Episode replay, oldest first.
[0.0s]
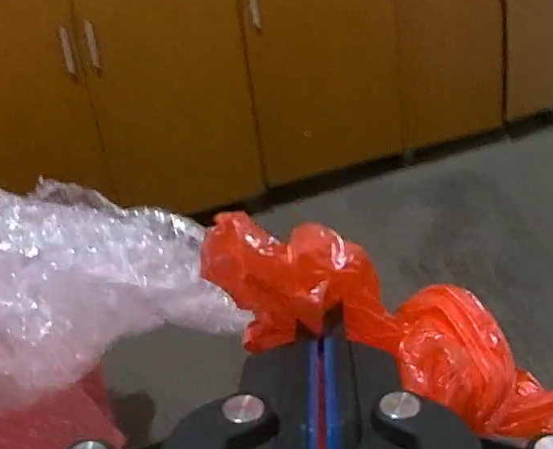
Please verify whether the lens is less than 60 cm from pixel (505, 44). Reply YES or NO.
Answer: NO
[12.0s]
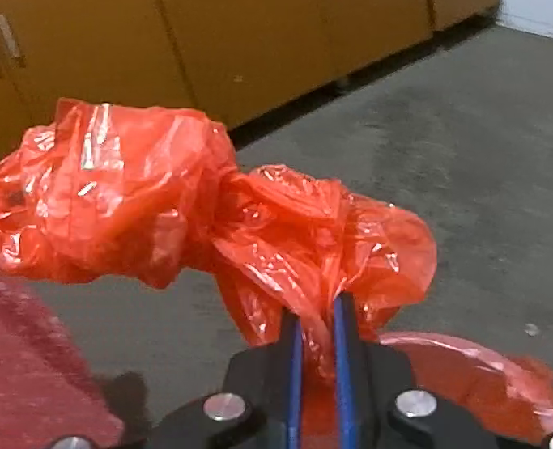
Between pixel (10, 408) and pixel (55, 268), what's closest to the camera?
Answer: pixel (55, 268)
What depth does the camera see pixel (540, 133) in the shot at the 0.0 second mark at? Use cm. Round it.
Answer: 152 cm
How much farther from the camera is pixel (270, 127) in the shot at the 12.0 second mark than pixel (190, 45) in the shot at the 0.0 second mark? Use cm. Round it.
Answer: 31 cm
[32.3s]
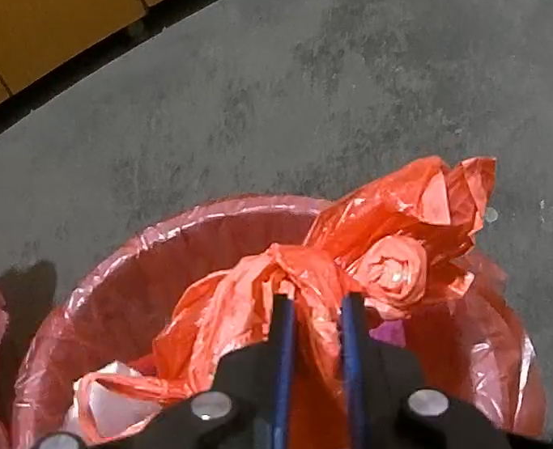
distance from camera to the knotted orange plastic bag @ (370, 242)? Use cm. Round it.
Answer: 14 cm
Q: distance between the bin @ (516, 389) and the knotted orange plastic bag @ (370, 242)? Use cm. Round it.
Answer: 15 cm
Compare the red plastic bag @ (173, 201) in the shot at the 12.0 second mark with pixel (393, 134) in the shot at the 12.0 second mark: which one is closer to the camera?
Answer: the red plastic bag @ (173, 201) in the shot at the 12.0 second mark
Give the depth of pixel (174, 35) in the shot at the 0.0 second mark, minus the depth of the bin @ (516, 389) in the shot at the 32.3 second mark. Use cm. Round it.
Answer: 83 cm
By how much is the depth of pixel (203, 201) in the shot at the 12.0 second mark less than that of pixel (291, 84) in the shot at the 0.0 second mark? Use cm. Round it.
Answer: 107 cm
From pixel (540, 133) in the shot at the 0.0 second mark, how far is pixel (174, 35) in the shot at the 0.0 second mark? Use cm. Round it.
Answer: 125 cm
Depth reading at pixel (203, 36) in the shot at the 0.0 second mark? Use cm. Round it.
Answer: 107 cm
